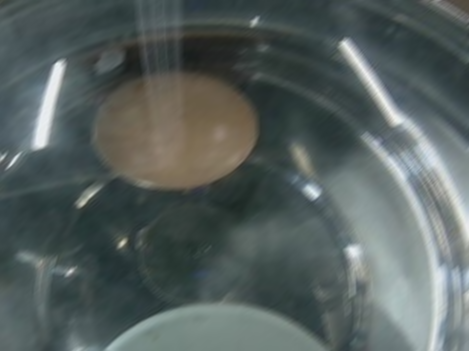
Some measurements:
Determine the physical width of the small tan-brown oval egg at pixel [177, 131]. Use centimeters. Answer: 5.9 centimetres
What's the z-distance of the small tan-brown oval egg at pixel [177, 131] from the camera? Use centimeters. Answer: 24.6 centimetres
